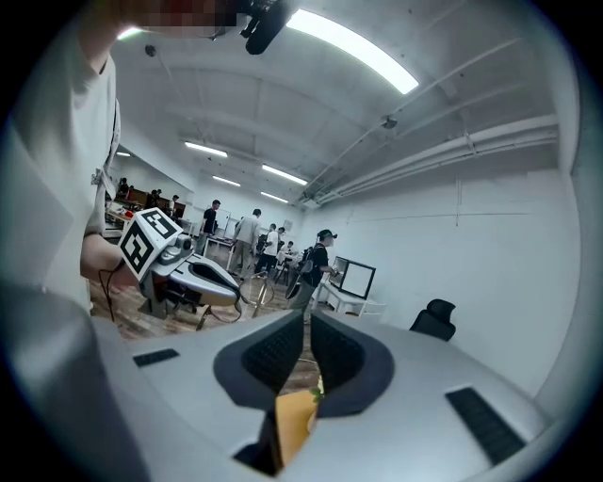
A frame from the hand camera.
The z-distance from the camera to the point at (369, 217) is 2.9 meters.
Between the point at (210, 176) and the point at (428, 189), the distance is 7.2 meters.
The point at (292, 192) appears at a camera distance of 5.6 meters.
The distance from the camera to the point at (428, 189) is 1.7 meters.
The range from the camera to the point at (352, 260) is 3.0 meters.
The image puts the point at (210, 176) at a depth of 5.2 meters.
